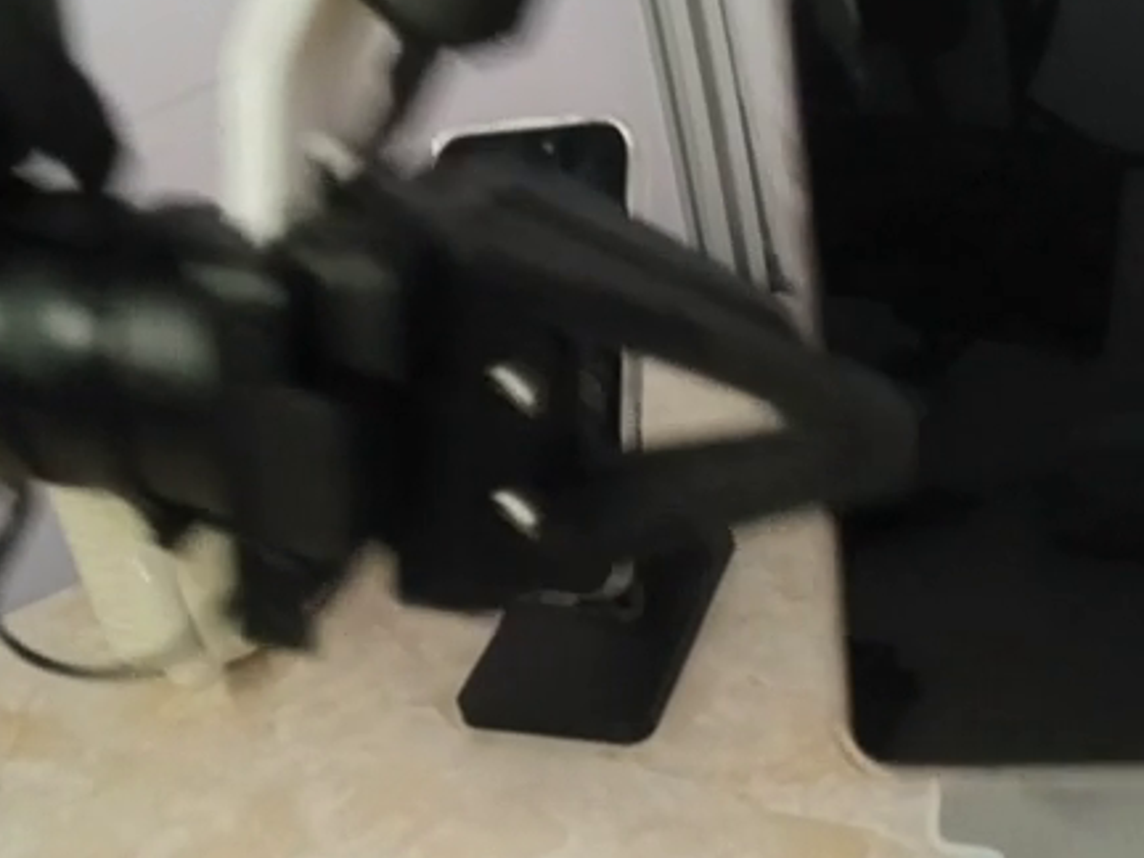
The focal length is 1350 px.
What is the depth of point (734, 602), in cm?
47.5
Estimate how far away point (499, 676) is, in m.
0.462
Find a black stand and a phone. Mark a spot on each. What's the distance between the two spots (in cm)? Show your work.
Black stand: pixel (589, 668), depth: about 45.4 cm
Phone: pixel (1026, 86), depth: about 18.8 cm
Difference across the image: about 12.6 cm
Depth difference = 45.4 - 18.8 = 26.6 cm
Total distance = sqrt(difference across the image^2 + depth difference^2) = sqrt(12.6^2 + 26.6^2) = 29.4 cm
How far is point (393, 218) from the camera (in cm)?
21.4
